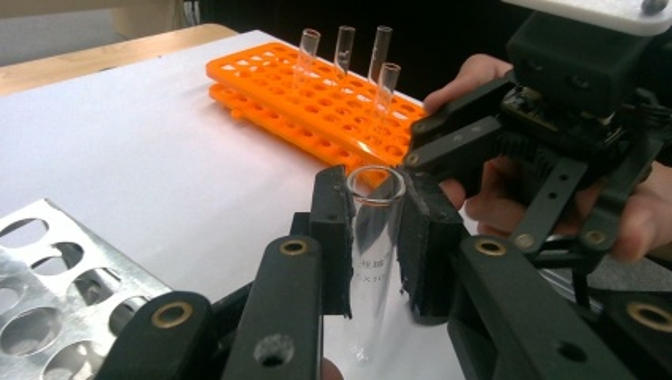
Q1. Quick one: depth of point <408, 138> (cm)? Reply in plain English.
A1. The distance from the camera to point <408, 138> is 33.0 cm.

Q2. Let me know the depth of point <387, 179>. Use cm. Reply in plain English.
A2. The distance from the camera to point <387, 179> is 8.9 cm.

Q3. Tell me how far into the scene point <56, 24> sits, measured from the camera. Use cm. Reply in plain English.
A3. From the viewpoint of this photo, point <56, 24> is 173.6 cm away.

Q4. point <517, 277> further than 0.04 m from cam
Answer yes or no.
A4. Yes

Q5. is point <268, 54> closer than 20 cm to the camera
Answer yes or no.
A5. No

